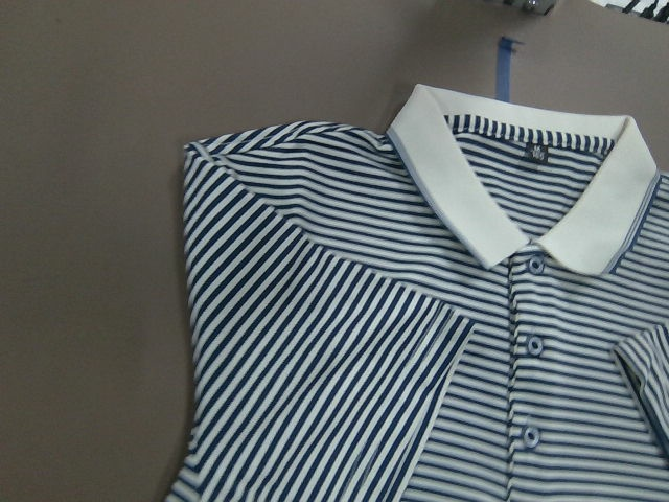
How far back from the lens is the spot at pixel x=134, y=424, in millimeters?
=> Approx. 228mm
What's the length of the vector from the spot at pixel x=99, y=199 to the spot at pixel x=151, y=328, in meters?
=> Approx. 0.074m
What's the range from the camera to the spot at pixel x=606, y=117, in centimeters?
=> Approx. 33.2cm
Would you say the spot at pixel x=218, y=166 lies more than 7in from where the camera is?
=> Yes
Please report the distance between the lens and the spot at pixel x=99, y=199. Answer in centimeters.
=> Approx. 25.5cm
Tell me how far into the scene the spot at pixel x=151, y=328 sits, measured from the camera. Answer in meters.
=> Approx. 0.242m
